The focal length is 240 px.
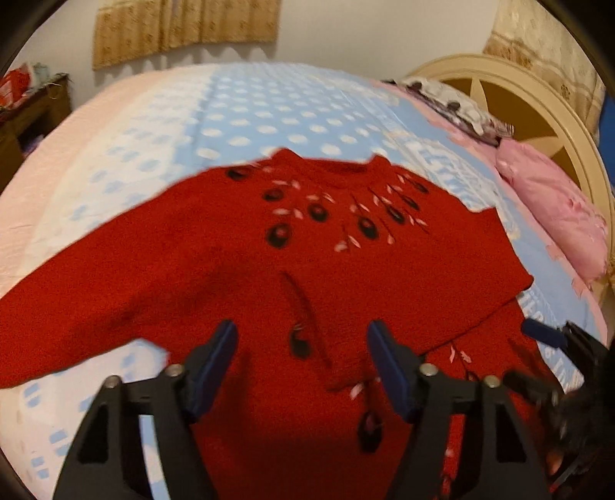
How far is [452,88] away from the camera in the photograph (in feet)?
2.413

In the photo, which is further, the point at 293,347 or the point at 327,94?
the point at 327,94

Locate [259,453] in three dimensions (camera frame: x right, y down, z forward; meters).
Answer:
(-0.024, 0.111, 0.102)

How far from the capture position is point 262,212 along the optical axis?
219 millimetres

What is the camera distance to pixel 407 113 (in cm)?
59.1

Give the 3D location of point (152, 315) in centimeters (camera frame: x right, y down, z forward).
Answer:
(-10.4, 3.7, 13.8)

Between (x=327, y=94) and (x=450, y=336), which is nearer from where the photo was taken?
(x=450, y=336)

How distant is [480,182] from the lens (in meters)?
0.410

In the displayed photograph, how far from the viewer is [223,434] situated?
106 millimetres

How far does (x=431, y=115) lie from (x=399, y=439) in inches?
39.63

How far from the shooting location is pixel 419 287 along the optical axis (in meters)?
0.191

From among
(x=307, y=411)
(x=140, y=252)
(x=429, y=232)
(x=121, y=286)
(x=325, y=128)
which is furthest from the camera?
(x=325, y=128)

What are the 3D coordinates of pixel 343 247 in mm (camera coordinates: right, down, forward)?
(39, -14, 210)

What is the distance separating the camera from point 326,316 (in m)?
0.164

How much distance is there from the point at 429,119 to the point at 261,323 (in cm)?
89.8

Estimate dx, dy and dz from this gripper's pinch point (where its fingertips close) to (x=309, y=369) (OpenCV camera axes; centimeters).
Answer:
(0.6, 3.4, 0.8)

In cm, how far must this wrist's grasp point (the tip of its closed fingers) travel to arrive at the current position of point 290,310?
3.4

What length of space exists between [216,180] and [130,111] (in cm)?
43.0

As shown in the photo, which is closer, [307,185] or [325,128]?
[307,185]

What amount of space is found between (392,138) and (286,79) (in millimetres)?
461

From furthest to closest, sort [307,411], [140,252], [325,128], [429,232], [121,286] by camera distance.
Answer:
[325,128], [429,232], [140,252], [121,286], [307,411]

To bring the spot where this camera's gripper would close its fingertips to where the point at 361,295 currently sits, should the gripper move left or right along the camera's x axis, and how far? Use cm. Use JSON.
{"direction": "right", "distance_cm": 4.9}

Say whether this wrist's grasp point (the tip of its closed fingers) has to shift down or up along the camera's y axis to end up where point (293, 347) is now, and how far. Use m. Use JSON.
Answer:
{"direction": "down", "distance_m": 0.021}

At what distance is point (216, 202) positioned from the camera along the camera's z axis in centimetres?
21.6

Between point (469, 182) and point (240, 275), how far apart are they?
49.6 centimetres

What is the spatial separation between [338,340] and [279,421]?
0.222 ft

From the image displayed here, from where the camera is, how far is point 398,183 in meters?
0.291
